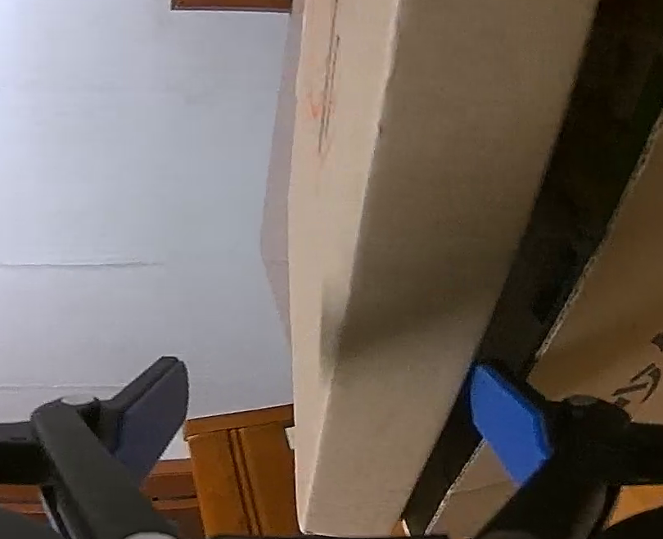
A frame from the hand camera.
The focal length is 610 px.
Is point 222,366 less than 1 m from the camera?
Answer: No.
For the log: distance between point 78,15 and point 240,289?
Answer: 0.88 m.
I want to know how far point 199,315 is from the camera.
Answer: 1.77 m.
what's the gap in depth from point 485,382 to point 161,51
Answer: 1.11 m.
